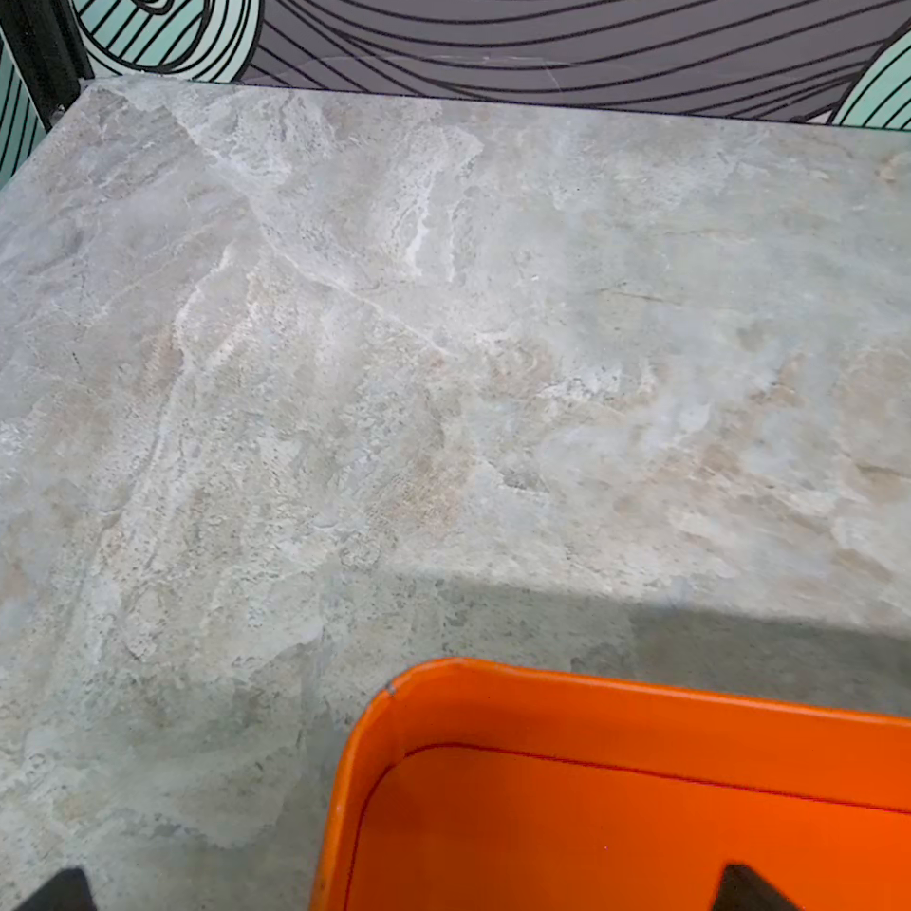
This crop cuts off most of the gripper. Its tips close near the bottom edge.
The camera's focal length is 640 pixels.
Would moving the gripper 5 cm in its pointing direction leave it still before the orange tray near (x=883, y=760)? no
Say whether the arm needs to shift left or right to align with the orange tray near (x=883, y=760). From what I can see, right.
